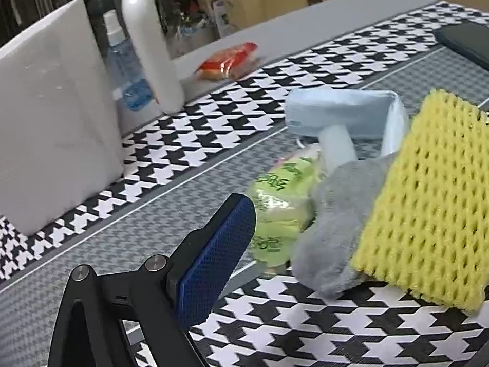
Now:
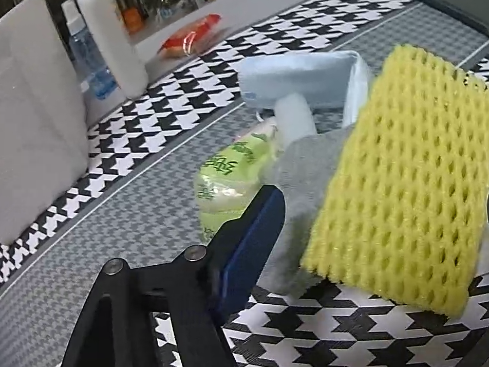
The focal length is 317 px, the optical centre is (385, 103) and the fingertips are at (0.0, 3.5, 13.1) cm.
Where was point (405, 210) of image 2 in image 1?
[437, 223]
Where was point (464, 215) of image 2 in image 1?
[483, 230]
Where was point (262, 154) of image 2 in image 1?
[309, 175]
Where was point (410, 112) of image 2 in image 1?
[442, 146]
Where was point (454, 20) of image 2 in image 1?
[474, 64]
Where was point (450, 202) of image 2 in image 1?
[472, 219]
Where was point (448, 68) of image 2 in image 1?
[473, 111]
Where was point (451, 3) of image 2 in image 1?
[472, 48]
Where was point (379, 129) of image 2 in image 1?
[418, 158]
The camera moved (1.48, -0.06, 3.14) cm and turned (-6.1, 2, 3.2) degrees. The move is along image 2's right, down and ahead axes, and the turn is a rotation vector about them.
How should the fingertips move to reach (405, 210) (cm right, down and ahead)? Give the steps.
Match in image 1: (437, 223)
Lens distortion: too large to triangulate
Estimated depth ≈ 11.5 cm
Right of the camera ≈ 0.8 cm
Down from the camera ≈ 4.1 cm
Offset = (right, down, depth) − fingertips = (0.8, 4.1, 11.5) − (0.0, 3.5, 13.1) = (0.8, 0.6, -1.6) cm
Would closing now pinch that exact spot? yes
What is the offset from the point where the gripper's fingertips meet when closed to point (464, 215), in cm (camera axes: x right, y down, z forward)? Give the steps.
Match in image 1: (483, 230)
Lens distortion: too large to triangulate
Estimated depth ≈ 12.0 cm
Right of the camera ≈ 3.2 cm
Down from the camera ≈ 4.6 cm
Offset = (right, down, depth) − fingertips = (3.2, 4.6, 12.0) − (0.0, 3.5, 13.1) = (3.2, 1.1, -1.1) cm
Would closing now pinch that exact spot? maybe
